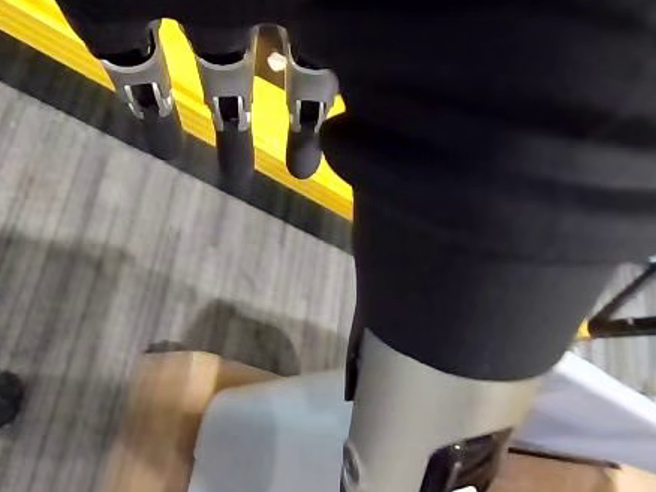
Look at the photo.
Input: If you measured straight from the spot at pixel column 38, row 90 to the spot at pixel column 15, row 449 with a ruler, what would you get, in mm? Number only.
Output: 426
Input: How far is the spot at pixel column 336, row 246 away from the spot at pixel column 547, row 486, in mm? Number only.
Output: 635
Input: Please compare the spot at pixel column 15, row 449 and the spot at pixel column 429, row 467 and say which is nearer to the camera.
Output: spot at pixel column 429, row 467
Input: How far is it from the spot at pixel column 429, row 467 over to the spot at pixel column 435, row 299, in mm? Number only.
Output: 43
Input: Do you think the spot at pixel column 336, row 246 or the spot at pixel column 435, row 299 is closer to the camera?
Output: spot at pixel column 435, row 299
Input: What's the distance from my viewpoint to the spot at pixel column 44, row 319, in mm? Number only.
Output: 536
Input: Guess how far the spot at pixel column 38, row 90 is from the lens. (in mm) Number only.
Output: 568
